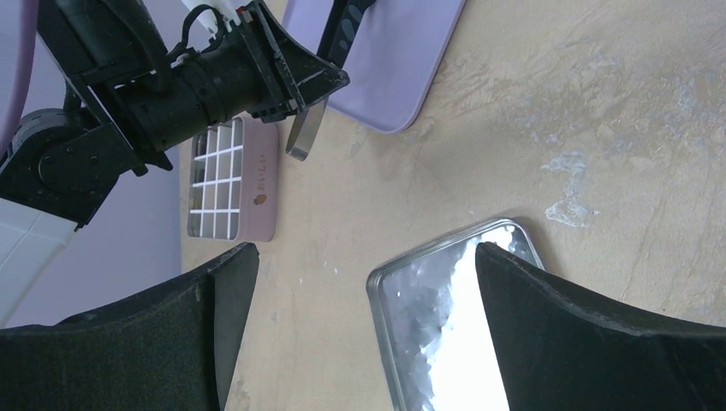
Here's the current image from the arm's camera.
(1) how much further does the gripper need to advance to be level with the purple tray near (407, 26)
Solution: 32.5 centimeters
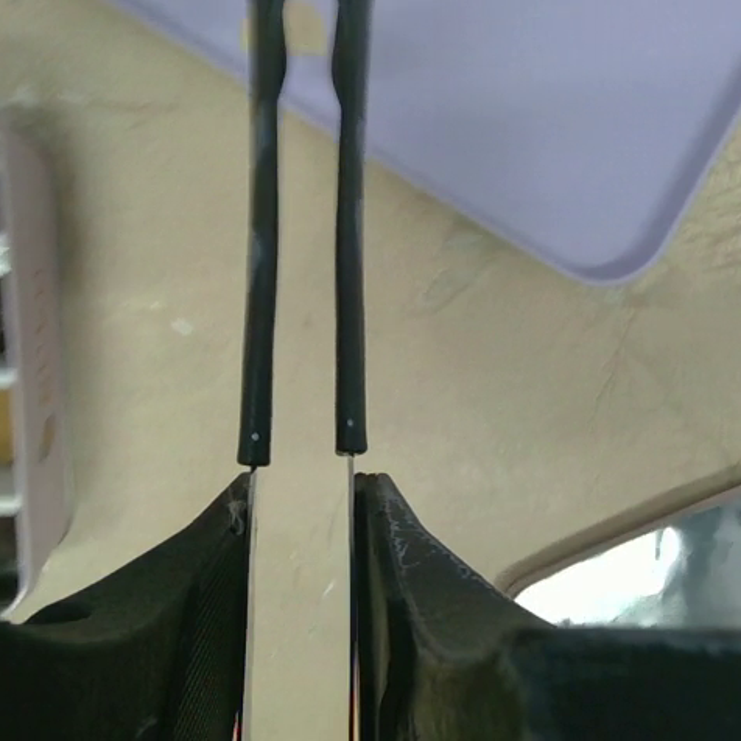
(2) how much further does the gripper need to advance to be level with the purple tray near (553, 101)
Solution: 20.1 centimeters
